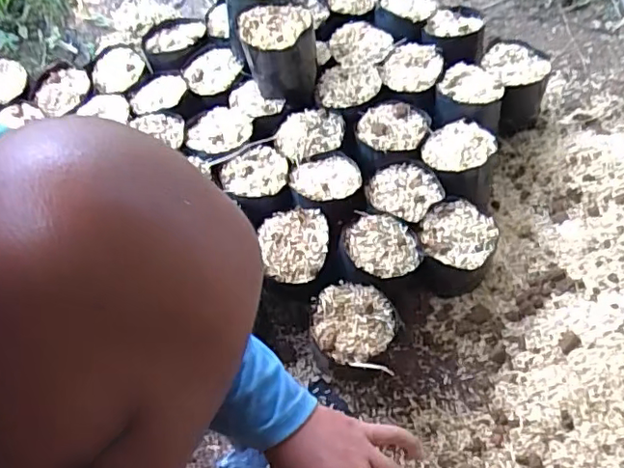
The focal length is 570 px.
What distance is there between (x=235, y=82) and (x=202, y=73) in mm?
63

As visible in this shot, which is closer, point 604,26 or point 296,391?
point 296,391

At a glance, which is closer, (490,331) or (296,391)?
(296,391)

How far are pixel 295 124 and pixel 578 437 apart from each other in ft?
1.68

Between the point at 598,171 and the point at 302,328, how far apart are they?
46.7 centimetres

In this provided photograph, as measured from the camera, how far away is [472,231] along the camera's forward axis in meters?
0.67

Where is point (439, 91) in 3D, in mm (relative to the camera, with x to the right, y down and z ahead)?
(175, -195, 790)

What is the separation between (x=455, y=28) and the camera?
2.839 ft

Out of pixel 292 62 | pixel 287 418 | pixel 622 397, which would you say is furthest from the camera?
pixel 292 62

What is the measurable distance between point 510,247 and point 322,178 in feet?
0.87

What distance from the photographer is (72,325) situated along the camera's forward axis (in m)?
0.23

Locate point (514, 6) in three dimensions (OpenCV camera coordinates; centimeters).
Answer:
(37.3, -41.7, 106.3)

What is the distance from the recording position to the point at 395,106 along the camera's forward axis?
78.4 cm

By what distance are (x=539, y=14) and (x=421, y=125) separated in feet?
1.52

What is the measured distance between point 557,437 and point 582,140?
1.469ft

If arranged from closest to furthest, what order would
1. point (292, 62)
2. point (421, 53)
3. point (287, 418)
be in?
point (287, 418), point (292, 62), point (421, 53)

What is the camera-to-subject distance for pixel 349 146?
2.500 ft

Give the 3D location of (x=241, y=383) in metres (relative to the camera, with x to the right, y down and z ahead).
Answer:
(-0.059, 0.125, 0.474)

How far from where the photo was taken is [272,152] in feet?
2.51

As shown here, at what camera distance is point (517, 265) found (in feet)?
2.41

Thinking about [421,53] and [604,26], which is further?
[604,26]

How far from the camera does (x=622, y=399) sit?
0.57m

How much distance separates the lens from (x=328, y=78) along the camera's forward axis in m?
0.82
